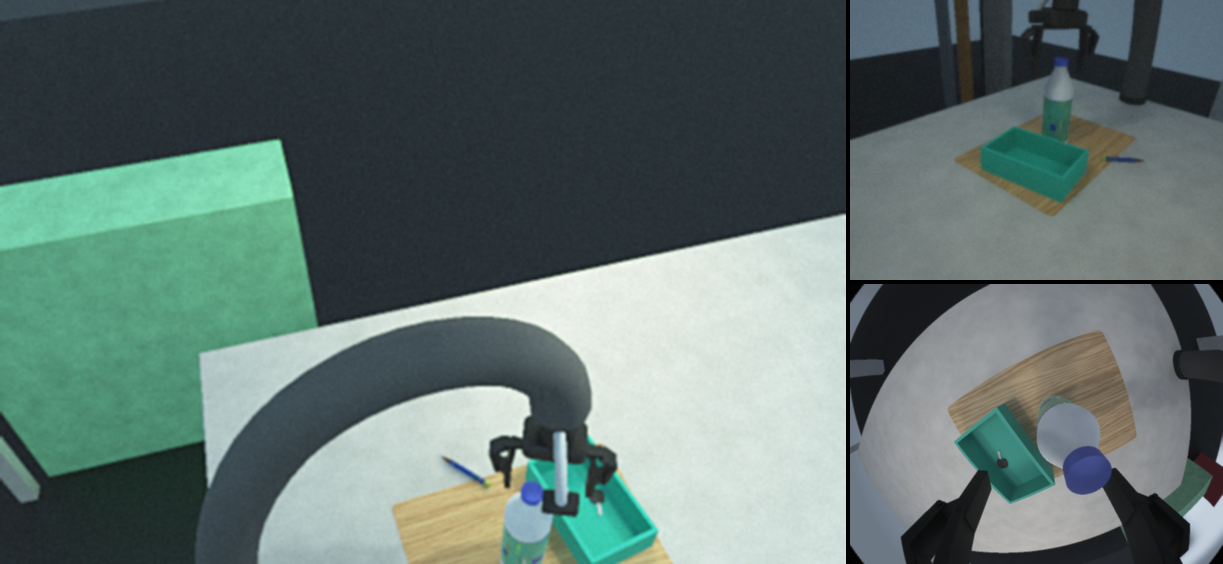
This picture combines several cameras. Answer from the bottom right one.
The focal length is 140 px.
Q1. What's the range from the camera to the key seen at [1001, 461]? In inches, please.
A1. 11.7

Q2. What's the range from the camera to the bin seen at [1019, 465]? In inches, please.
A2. 11.9

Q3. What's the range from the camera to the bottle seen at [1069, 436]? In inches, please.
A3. 3.9

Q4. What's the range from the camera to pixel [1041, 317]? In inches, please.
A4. 8.6

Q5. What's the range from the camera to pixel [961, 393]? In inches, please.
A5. 10.4

